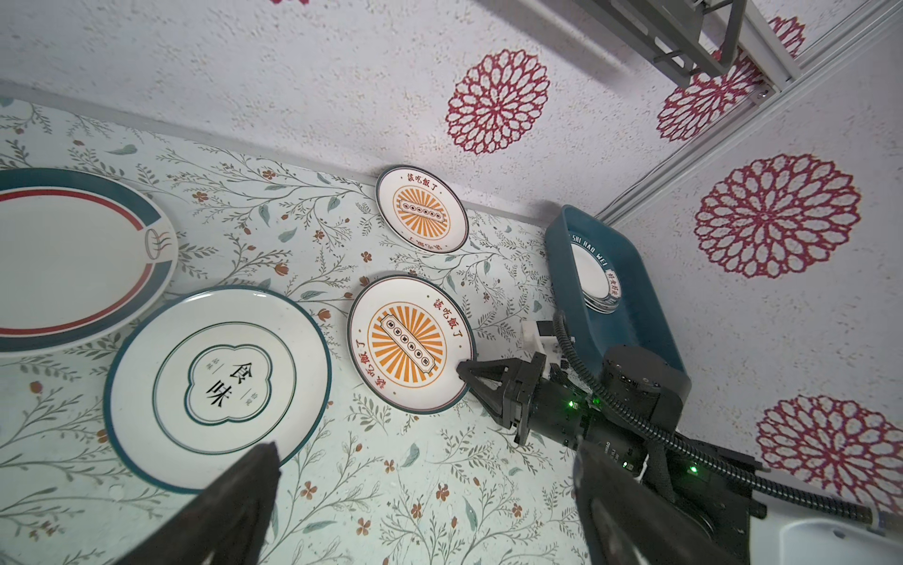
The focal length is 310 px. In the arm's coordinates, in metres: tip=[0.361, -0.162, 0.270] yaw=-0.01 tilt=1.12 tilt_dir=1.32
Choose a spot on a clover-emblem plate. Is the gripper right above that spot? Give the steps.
Clover-emblem plate: pixel (215, 386)
Where the gripper would land: (290, 496)
Offset right in the image ~ -0.087 m
Offset up in the image ~ 0.082 m
Image right, in the arm's axes = (cos(yaw), sin(yaw)) = (cos(-0.01), sin(-0.01)) = (1.000, -0.010)
Image up, in the arm's axes = (-sin(yaw), cos(yaw)) = (0.010, 1.000)
Move = offset right * image right + offset up * image up = -0.087 * (1.000, -0.010) + 0.082 * (0.010, 1.000) = (-0.086, 0.083) m
New position = tip + move = (0.361, -0.162) + (-0.086, 0.083) = (0.275, -0.079) m
Distance to move = sqrt((-0.086)**2 + 0.083**2) = 0.120 m
Lined up (within 0.02 m)? 0.120 >= 0.02, so no
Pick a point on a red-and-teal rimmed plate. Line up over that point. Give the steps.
Red-and-teal rimmed plate: pixel (73, 259)
Where the gripper would land: (290, 496)
Offset right in the image ~ -0.233 m
Offset up in the image ~ 0.173 m
Image right, in the arm's axes = (cos(yaw), sin(yaw)) = (cos(-0.01), sin(-0.01)) = (1.000, -0.010)
Image up, in the arm's axes = (-sin(yaw), cos(yaw)) = (0.010, 1.000)
Move = offset right * image right + offset up * image up = -0.233 * (1.000, -0.010) + 0.173 * (0.010, 1.000) = (-0.231, 0.175) m
New position = tip + move = (0.361, -0.162) + (-0.231, 0.175) = (0.130, 0.013) m
Distance to move = sqrt((-0.231)**2 + 0.175**2) = 0.290 m
Lined up to begin with (within 0.02 m)? 0.290 >= 0.02, so no
